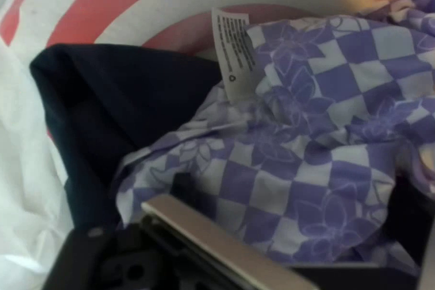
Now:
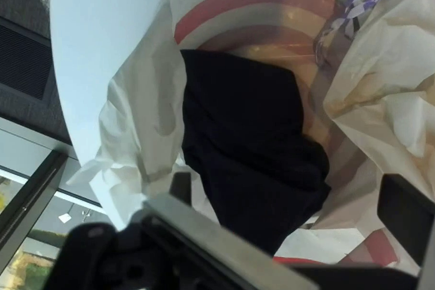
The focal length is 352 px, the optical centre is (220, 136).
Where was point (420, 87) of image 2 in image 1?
out of view
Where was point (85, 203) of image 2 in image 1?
hidden
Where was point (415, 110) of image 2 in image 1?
out of view
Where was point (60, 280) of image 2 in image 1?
on the gripper
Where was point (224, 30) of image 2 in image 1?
[181, 11]
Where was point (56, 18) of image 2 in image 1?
out of view
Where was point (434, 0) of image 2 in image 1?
out of view
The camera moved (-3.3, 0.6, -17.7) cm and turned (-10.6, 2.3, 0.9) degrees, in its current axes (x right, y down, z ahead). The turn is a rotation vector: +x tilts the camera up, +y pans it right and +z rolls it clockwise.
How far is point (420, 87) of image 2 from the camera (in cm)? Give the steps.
Same point in image 1: out of view, so can't triangulate
Depth by eye ≈ 31.4 cm
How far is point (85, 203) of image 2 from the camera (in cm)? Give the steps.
Same point in image 1: hidden, so can't triangulate
Depth by eye ≈ 148.6 cm
